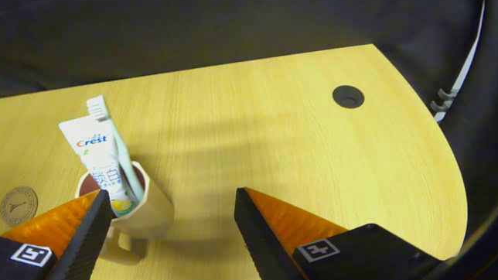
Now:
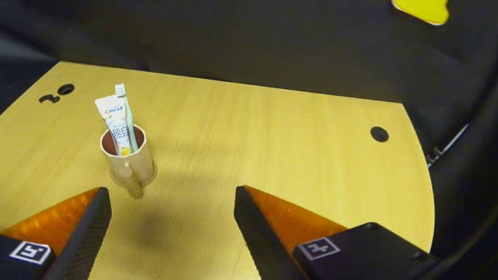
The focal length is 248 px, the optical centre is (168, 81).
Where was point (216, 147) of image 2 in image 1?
hidden
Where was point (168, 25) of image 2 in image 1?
[14, 35]
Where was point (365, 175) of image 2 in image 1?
[338, 166]
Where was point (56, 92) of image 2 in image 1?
out of view
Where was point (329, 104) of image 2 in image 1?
[260, 71]
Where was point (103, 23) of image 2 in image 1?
out of view
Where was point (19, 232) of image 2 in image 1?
on the gripper
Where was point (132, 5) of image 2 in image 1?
out of view
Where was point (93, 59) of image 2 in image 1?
out of view
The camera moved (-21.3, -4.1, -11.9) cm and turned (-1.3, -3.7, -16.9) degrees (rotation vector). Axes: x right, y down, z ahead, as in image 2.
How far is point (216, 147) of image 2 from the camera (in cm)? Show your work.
In image 1: hidden, so can't triangulate
Depth ≈ 48.1 cm
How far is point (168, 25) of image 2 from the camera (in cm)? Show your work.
In image 1: (14, 35)
Lens distortion: too large to triangulate
Depth ≈ 51.2 cm
